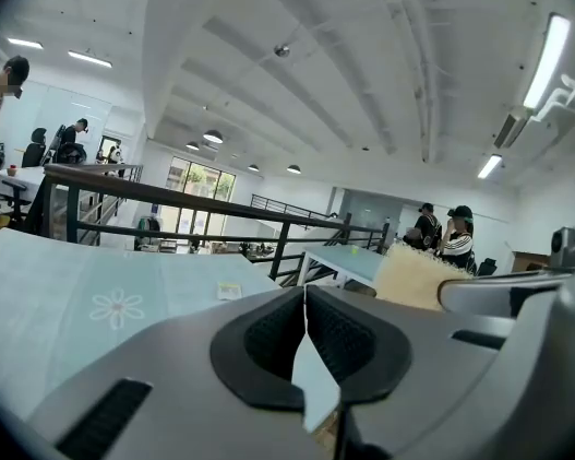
### The spot at [163, 198] or the spot at [333, 190]: which one is farther away from the camera?
spot at [333, 190]

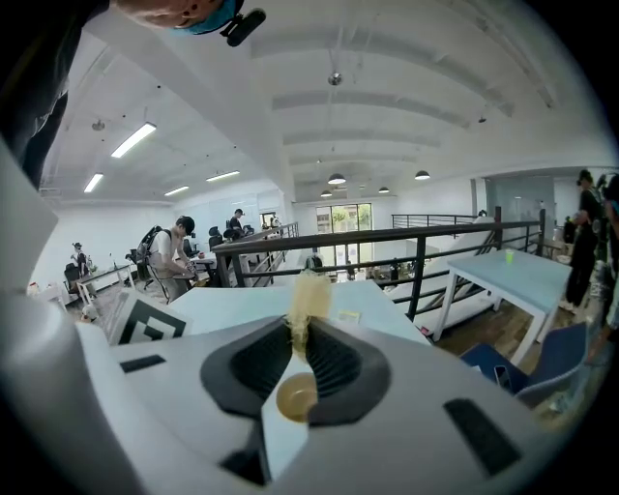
### The spot at [422, 154] or the spot at [414, 134]: which one is farther away from the camera?
spot at [422, 154]

